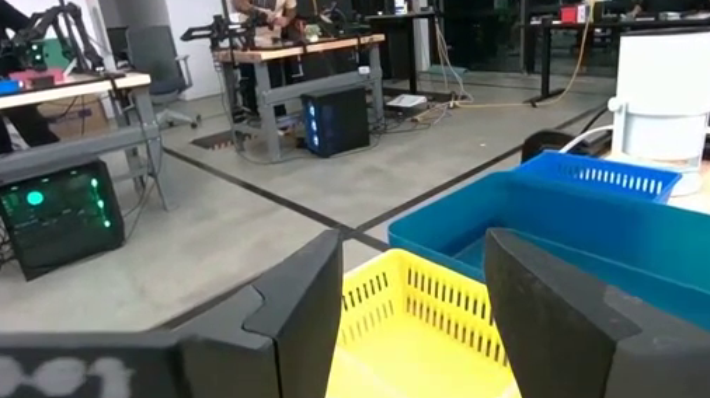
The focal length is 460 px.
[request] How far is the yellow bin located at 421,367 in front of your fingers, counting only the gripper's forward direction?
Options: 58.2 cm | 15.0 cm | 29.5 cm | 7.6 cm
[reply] 15.0 cm
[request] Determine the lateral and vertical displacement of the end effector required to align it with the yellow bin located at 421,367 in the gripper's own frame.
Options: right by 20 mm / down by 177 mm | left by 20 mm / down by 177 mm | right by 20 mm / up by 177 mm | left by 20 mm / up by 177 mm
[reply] right by 20 mm / down by 177 mm
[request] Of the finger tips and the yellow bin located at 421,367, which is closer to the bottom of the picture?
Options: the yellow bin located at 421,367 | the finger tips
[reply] the yellow bin located at 421,367
